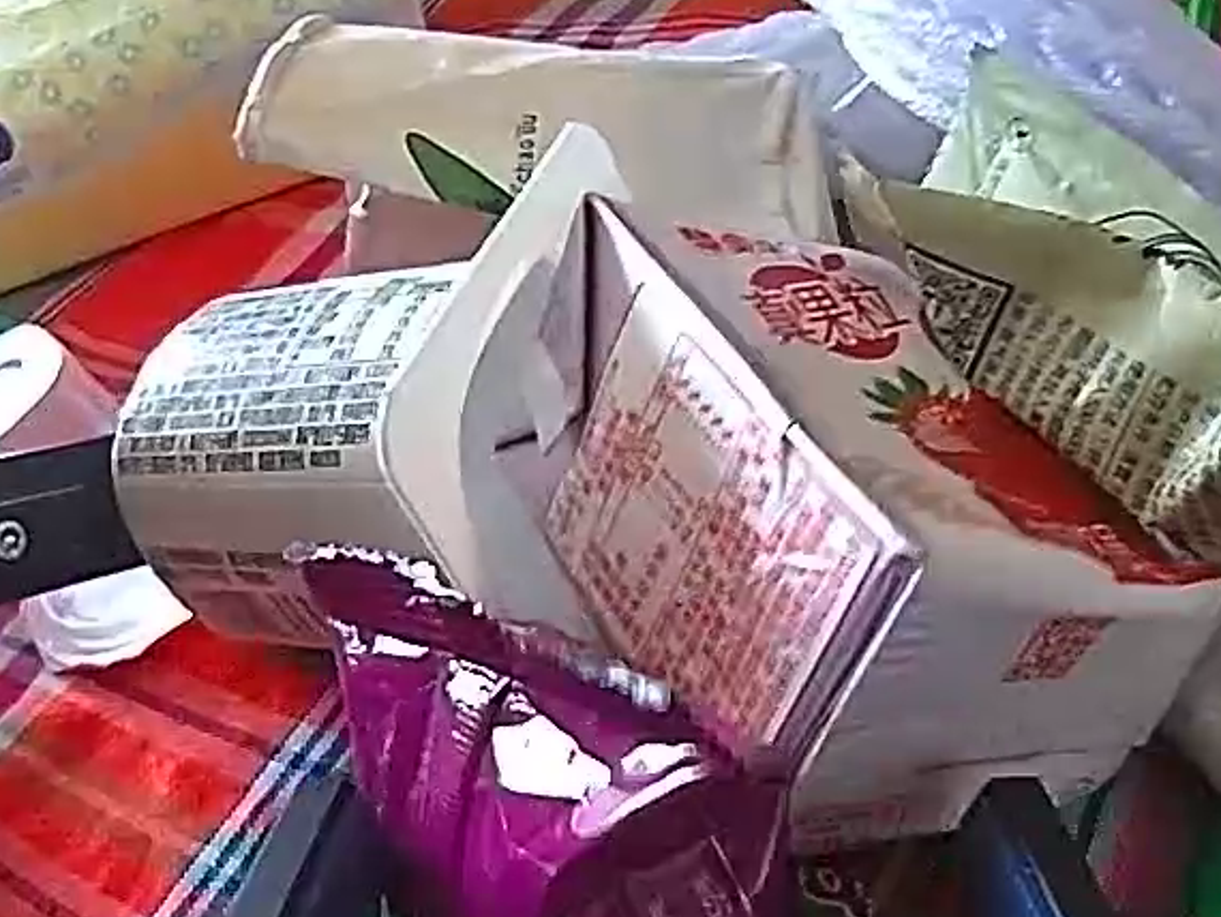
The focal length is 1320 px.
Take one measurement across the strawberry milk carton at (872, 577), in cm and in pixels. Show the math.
Physical span ≈ 7.4 cm
Opposite edges: (552, 289), (1097, 779)
Span in the image = √((1097 - 552)² + (779 - 289)²) = 733 px
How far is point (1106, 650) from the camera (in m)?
0.116
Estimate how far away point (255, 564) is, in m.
0.154
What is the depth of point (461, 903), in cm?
10.6
